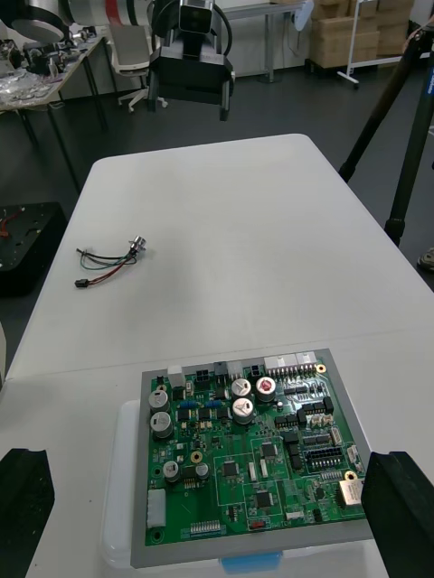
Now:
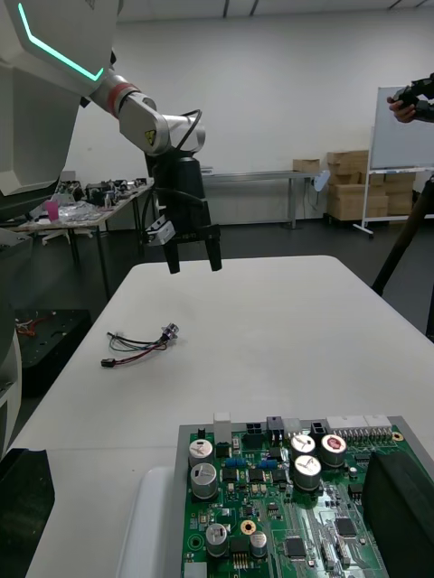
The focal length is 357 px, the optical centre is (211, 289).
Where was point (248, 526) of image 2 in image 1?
[196, 456]
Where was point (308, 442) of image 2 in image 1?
[245, 385]
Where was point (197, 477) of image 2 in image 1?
[155, 425]
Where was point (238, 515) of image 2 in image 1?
[189, 448]
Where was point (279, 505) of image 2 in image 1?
[221, 437]
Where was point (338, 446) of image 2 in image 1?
[269, 387]
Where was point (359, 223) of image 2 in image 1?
[344, 70]
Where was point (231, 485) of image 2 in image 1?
[184, 424]
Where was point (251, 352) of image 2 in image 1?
[217, 261]
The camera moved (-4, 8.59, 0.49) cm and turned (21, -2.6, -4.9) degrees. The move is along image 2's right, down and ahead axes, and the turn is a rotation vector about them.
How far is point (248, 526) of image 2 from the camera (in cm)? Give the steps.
In image 1: (196, 456)
Lens distortion: small
Corrected for the turn = (196, 456) rotated by (-21, 2.6, 4.9) degrees = (185, 657)
Parallax in y = 657 − 526 = 131 px
Pixels from centre = 657 − 289 = 368 px
Depth = (focal length × move down − pixels from centre × move ahead) / parallax = (357 × 8.59 − 368 × 0.49) / 131 = (3066.63 − 180.32) / 131 = 2886.31 / 131 = 22.0 cm
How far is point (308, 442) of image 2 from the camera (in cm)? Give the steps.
In image 1: (245, 385)
Lens distortion: small
Corrected for the turn = (245, 385) rotated by (-21, 2.6, 4.9) degrees = (253, 554)
Parallax in y = 554 − 442 = 112 px
Pixels from centre = 554 − 289 = 265 px
Depth = (focal length × move down − pixels from centre × move ahead) / parallax = (357 × 8.59 − 265 × 0.49) / 112 = (3066.63 − 129.85) / 112 = 2936.78 / 112 = 26.2 cm
